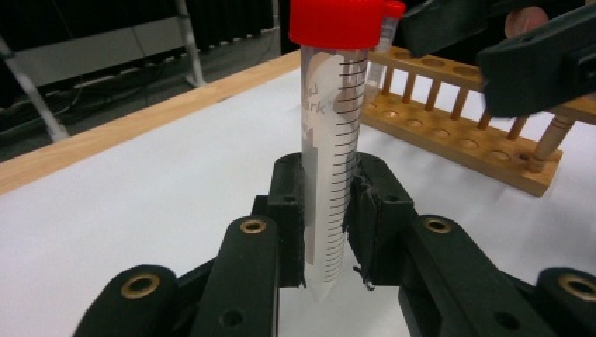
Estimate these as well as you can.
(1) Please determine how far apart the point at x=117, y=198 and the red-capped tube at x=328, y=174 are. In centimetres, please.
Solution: 26.6 cm
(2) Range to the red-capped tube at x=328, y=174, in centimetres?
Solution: 8.3 cm
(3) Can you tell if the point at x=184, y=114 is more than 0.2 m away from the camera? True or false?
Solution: true
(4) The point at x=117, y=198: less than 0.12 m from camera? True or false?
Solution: false
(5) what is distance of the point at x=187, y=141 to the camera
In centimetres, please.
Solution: 34.8 cm
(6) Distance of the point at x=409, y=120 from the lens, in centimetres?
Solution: 35.1 cm
